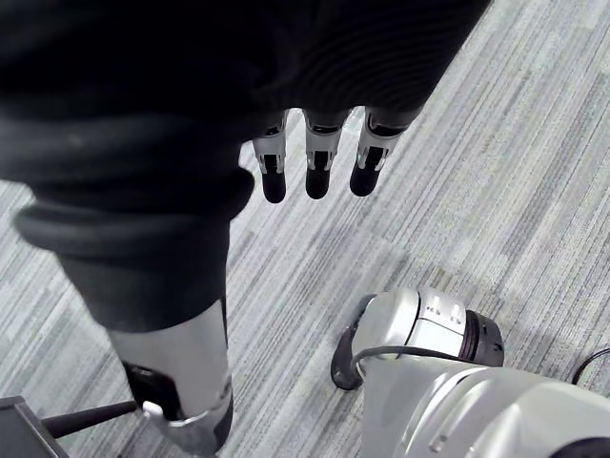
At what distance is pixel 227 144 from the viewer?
7.1 centimetres

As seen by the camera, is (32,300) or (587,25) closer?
(587,25)

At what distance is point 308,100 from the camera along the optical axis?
8.7 centimetres

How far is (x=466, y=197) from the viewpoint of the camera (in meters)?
0.56

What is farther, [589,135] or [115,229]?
[589,135]

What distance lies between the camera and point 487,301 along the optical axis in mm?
525

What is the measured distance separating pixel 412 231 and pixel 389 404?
1.387 feet

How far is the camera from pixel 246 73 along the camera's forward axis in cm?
6.4

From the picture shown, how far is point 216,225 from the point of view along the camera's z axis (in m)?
0.08

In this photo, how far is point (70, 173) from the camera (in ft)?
0.20

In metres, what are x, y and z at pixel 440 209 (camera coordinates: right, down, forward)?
(0.288, -0.061, 0.570)

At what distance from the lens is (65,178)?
6.2cm

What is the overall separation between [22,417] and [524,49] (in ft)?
3.90

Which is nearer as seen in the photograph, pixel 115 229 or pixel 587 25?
pixel 115 229

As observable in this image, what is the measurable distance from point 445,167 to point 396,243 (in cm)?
18.6

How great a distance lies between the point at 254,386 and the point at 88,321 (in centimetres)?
46.3

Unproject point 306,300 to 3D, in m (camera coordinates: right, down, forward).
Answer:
(0.022, 0.125, 0.600)

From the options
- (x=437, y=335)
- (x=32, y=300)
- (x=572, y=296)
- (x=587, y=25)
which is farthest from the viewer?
(x=32, y=300)

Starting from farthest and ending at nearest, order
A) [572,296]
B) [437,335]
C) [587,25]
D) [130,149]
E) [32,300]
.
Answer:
[32,300] > [587,25] > [572,296] > [437,335] > [130,149]

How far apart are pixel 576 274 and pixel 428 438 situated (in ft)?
1.83

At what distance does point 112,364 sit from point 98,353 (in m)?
0.05

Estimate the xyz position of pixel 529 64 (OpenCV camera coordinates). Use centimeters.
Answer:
(48.4, -36.4, 58.5)

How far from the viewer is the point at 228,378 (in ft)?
0.38
